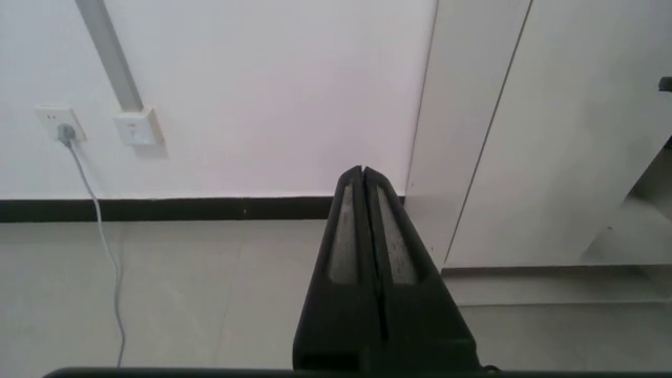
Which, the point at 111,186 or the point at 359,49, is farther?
the point at 111,186

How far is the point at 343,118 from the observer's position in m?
0.76

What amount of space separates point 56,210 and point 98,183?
0.15m

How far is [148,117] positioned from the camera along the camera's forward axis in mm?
703

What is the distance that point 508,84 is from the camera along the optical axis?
0.42 meters

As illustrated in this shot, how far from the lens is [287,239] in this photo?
0.87 m

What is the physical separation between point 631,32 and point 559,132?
0.452 feet

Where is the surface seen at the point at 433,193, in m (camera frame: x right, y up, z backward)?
(0.204, 0.002, -0.684)

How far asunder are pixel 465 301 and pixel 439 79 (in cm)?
49.5

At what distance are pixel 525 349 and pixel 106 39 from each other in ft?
3.44

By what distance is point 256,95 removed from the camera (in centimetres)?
71.2

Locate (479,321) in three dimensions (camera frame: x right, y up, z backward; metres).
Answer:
(0.330, -0.285, -0.753)

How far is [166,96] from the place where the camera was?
0.70 m

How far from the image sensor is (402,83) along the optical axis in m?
0.71

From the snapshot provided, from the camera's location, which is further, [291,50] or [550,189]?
[291,50]

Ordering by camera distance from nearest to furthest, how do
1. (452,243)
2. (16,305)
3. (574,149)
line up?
(574,149)
(452,243)
(16,305)

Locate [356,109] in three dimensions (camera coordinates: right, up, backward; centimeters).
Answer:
(5.3, 18.7, -74.5)

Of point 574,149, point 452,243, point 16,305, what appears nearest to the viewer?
point 574,149

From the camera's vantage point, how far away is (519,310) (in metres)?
0.78

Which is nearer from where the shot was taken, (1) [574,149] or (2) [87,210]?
(1) [574,149]

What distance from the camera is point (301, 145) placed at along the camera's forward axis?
788mm

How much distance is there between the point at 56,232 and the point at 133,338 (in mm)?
399

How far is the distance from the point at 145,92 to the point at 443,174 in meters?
0.62
